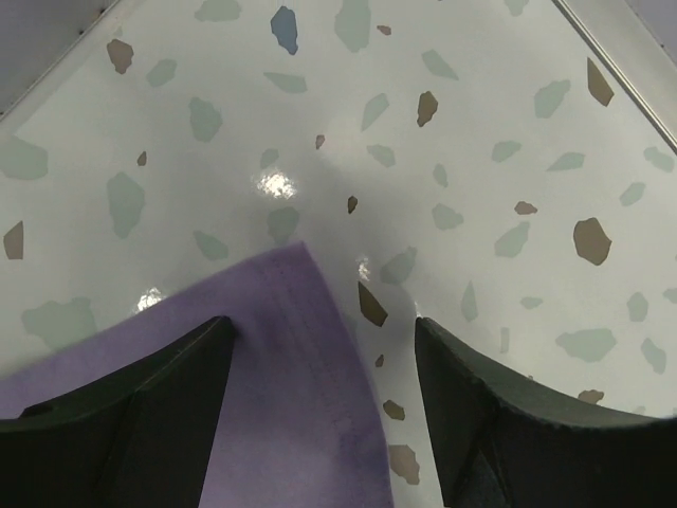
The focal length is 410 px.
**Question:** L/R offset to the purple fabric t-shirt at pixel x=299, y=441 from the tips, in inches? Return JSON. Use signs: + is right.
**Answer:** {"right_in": -0.4}

